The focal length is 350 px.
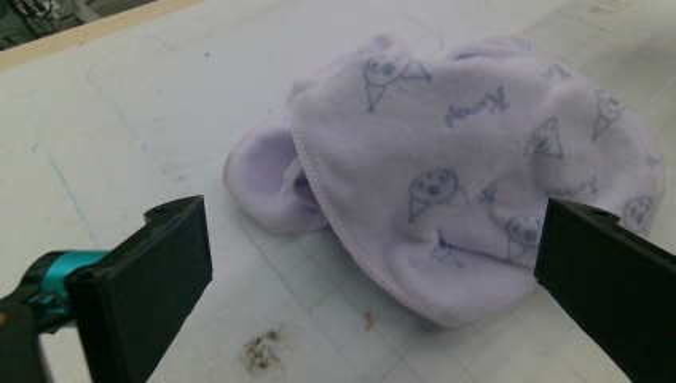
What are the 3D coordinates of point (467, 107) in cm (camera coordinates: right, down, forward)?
(5.4, -3.5, 14.5)

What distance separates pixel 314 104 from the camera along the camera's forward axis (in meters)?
0.159

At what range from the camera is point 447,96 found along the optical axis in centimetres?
14.4

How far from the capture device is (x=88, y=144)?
0.814 ft

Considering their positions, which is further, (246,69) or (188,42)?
(188,42)

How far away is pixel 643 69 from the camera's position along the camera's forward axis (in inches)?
11.94

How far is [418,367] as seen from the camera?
16.4 cm

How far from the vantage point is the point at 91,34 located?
33.5 cm

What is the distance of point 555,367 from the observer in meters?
0.164

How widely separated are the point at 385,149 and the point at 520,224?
0.080 m

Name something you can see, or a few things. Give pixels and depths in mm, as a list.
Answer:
- cloth (469, 160): 148 mm
- brown stain (263, 351): 168 mm

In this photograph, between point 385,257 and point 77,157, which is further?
point 77,157

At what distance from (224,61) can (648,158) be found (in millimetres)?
306

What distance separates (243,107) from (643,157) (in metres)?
0.252

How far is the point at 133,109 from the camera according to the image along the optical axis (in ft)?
0.886

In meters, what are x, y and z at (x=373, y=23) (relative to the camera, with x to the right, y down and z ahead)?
(0.035, -0.168, 0.343)

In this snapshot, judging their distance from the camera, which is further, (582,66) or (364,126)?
(582,66)
